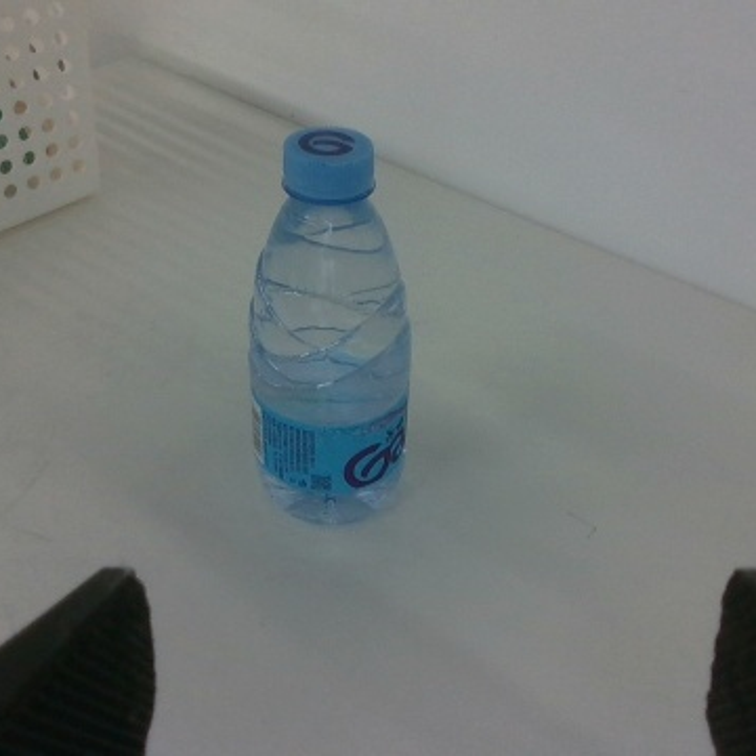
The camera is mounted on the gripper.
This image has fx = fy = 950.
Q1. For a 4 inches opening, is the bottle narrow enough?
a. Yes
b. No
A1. a

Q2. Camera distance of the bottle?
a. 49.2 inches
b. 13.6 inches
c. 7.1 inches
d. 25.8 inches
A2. b

